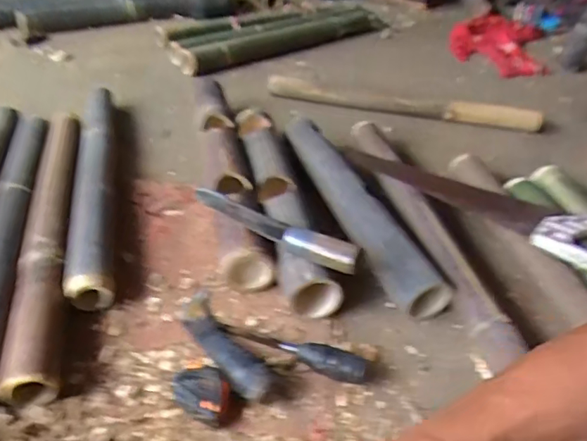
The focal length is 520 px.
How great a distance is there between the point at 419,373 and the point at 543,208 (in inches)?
14.61

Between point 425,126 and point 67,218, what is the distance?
2.366 ft

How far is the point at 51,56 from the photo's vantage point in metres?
1.385

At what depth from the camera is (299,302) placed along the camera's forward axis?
704mm

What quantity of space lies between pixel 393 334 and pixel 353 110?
645 millimetres

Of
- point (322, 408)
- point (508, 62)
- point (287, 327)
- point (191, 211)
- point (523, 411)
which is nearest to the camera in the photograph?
point (523, 411)

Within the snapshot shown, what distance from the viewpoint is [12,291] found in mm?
689

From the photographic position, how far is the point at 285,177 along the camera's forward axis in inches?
35.03

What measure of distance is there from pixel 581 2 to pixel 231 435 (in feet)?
4.746

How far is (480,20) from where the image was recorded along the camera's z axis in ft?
4.689

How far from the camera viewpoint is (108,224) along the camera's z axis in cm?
80.9

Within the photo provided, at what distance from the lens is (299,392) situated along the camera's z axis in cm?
64.1

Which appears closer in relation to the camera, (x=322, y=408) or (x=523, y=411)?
(x=523, y=411)

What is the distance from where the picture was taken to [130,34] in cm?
150.3

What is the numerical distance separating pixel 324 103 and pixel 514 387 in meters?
1.003

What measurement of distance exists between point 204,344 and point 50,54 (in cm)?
107.0

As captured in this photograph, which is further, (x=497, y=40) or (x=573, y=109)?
(x=497, y=40)

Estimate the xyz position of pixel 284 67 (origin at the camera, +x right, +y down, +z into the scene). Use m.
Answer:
(-0.023, -0.403, 1.378)

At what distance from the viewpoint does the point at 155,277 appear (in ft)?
2.541

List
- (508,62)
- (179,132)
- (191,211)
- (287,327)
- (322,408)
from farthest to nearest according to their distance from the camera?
1. (508,62)
2. (179,132)
3. (191,211)
4. (287,327)
5. (322,408)

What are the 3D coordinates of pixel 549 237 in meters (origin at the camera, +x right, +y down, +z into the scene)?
(0.370, 0.025, 0.757)

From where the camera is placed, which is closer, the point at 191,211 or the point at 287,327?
the point at 287,327

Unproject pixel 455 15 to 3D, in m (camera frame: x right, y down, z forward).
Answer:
(0.535, -0.674, 1.725)
